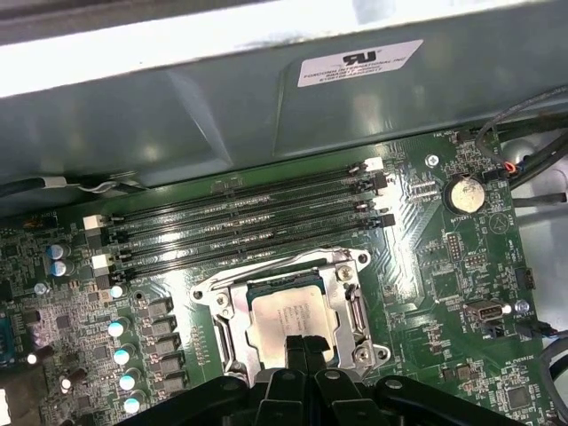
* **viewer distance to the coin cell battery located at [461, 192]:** 198 mm
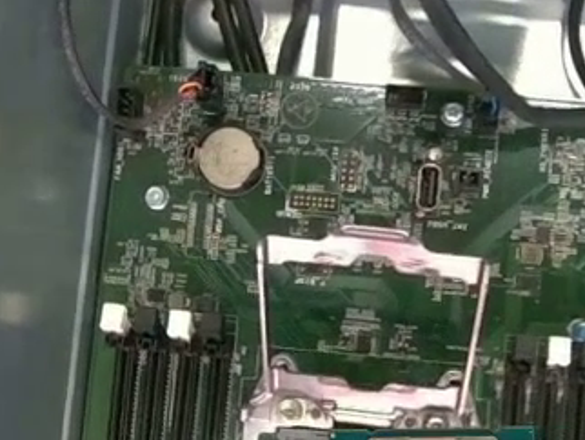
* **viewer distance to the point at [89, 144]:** 239 mm
